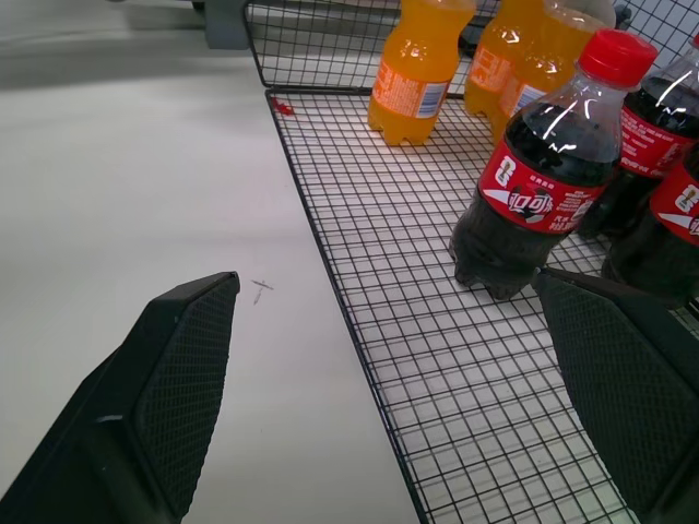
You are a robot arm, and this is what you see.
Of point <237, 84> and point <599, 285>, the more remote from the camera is point <237, 84>.
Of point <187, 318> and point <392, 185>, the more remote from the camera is point <392, 185>.
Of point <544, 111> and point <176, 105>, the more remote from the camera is point <176, 105>.
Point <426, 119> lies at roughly 370 mm from the camera.
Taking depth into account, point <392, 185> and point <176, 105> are 196 mm apart.
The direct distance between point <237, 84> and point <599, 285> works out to 396 mm.
